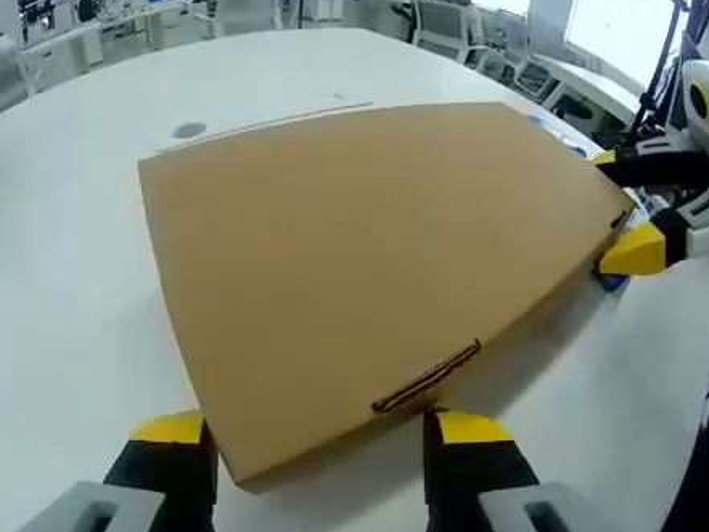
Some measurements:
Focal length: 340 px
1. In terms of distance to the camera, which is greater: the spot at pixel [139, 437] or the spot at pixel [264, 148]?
The spot at pixel [264, 148].
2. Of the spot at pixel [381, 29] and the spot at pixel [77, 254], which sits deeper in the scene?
The spot at pixel [381, 29].
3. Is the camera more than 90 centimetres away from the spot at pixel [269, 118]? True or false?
False.
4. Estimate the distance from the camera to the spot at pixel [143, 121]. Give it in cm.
35.8 centimetres.
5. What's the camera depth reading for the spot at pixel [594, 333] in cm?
22.5 centimetres.
